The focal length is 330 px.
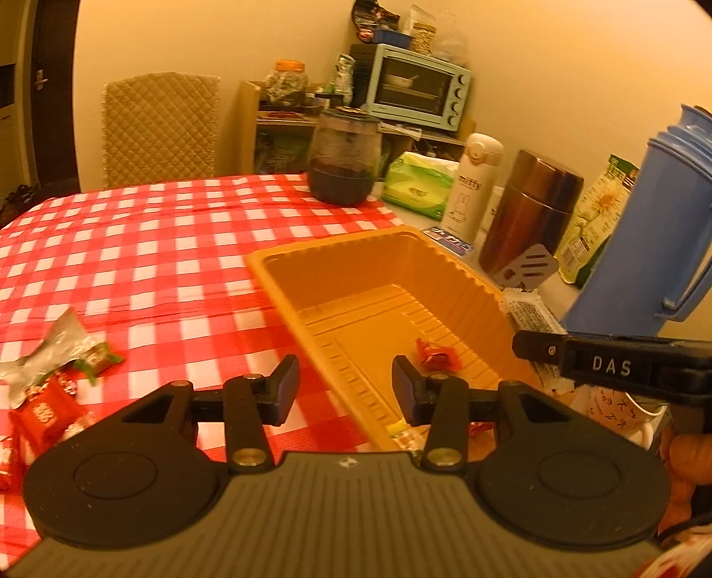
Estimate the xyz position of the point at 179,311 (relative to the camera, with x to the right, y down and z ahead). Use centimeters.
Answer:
(-16.8, 3.0, 30.5)

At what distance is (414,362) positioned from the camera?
1.016 ft

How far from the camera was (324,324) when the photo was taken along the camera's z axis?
329mm

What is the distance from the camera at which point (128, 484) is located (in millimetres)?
43

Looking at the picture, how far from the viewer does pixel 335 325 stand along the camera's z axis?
332mm

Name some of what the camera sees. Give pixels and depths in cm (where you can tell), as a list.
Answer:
- silver-green wrapper (67,347): 21.6 cm
- yellow-green wrapper (407,438): 23.3 cm
- tray (285,285)
- red-wrapped candy (436,356): 29.4 cm

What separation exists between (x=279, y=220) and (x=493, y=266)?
1.081 ft

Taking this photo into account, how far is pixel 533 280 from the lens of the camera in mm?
362

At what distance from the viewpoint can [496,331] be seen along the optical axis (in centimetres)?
31.1

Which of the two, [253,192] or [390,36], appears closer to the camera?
[253,192]

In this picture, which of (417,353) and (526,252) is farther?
(526,252)

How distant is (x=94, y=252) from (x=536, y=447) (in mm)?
485

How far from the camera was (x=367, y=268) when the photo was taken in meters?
0.37

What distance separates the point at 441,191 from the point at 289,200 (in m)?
0.28

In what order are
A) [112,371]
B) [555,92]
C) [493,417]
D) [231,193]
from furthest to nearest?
[555,92] → [231,193] → [112,371] → [493,417]

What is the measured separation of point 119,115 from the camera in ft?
2.66

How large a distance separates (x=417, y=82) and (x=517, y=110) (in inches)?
15.99

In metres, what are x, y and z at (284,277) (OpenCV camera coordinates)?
(-0.059, -0.003, 0.313)
